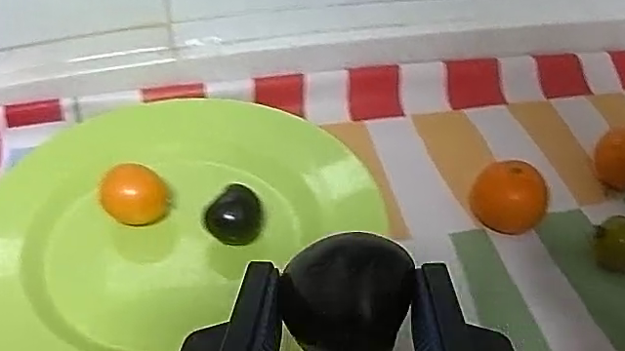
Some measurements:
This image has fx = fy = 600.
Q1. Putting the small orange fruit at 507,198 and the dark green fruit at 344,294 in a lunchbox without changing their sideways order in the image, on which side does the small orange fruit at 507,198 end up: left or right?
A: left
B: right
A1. B: right

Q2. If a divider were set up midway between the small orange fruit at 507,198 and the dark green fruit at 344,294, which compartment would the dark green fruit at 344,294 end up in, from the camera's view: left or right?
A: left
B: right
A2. A: left

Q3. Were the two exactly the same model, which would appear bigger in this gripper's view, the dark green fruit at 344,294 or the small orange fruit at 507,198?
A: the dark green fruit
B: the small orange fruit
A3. A: the dark green fruit

